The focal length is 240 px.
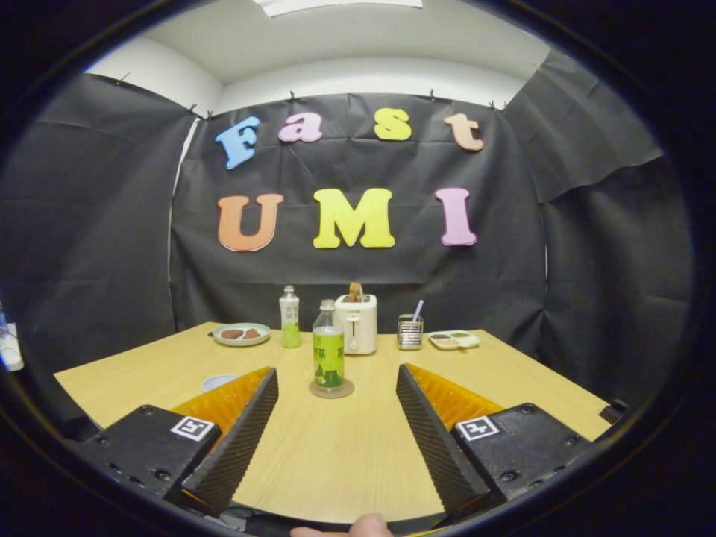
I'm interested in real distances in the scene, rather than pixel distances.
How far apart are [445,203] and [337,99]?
2.830ft

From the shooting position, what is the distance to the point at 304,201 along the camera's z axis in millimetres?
968

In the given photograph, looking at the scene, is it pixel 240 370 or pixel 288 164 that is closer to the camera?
pixel 240 370

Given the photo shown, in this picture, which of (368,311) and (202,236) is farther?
(202,236)

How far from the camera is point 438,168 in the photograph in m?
0.951

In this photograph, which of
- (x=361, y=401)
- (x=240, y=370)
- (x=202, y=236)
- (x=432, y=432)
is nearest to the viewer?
(x=432, y=432)

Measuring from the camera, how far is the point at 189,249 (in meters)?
0.924

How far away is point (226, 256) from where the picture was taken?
37.06 inches

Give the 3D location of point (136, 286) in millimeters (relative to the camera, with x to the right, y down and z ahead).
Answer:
(-975, 87, 716)

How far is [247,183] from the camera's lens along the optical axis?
38.05 inches

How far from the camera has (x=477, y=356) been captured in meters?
0.573

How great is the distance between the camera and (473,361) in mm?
550

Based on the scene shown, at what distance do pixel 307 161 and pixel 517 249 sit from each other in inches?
40.70

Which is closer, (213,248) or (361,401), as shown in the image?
(361,401)

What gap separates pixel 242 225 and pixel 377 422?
0.982 meters

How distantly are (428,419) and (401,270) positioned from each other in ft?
2.897

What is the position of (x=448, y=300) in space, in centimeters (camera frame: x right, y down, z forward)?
(37.5, 14.7, 93.5)

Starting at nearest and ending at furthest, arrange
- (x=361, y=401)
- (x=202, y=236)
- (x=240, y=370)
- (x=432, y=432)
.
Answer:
(x=432, y=432), (x=361, y=401), (x=240, y=370), (x=202, y=236)

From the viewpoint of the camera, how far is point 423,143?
96.9 cm

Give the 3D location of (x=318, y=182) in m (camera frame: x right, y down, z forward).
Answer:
(-0.167, -0.430, 0.972)

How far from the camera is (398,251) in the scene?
957 mm

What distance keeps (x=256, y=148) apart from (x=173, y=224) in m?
0.606

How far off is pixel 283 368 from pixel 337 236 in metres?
0.624
